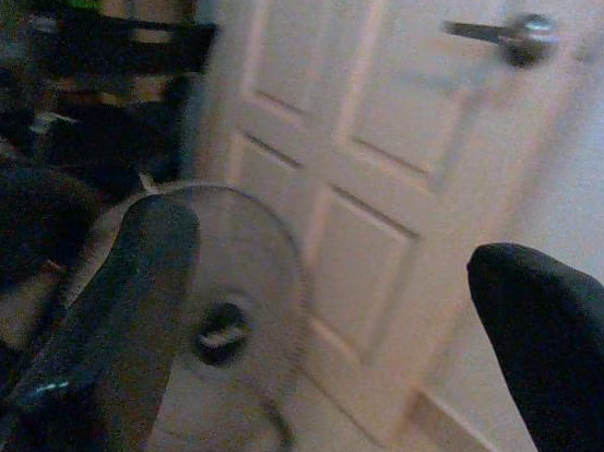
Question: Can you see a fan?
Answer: yes

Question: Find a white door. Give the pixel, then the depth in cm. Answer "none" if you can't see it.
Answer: (385, 169), 75 cm

